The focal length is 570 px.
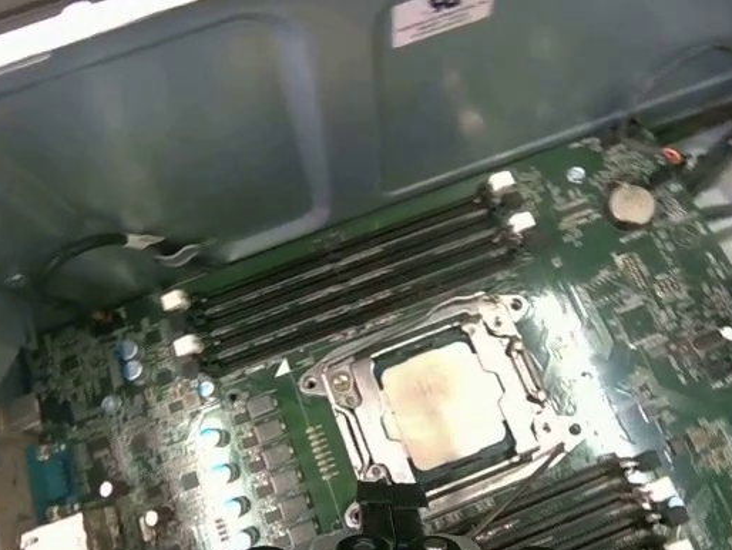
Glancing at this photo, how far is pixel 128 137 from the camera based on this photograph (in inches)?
6.36

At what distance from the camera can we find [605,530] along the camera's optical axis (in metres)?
0.21

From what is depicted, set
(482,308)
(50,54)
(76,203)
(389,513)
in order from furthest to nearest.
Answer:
(482,308) > (76,203) > (389,513) > (50,54)

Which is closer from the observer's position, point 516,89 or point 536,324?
point 516,89

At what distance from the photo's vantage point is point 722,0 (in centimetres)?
20.8

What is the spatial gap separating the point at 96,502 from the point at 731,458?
25.9cm

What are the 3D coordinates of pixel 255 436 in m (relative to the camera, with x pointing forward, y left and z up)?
(0.230, 0.046, -0.067)

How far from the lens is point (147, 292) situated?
0.25 meters

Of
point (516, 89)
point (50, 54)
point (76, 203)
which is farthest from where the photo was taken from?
point (516, 89)

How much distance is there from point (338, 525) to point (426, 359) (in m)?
0.07

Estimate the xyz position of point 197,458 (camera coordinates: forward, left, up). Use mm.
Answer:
(229, 70, -76)

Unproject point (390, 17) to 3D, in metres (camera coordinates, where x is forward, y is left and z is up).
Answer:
(0.154, -0.007, 0.069)

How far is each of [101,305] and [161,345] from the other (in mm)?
31

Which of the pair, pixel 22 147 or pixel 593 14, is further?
pixel 593 14

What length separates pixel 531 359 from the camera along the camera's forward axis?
239 millimetres

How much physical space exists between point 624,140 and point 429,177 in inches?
3.83

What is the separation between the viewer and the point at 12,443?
0.701 feet

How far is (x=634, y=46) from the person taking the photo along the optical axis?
0.22 m

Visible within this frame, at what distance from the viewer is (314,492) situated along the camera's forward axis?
225 mm

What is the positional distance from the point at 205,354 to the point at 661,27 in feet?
0.71

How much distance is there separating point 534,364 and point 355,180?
0.11 m

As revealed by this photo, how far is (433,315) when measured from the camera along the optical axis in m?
0.24

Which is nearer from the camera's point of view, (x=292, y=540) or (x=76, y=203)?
(x=76, y=203)
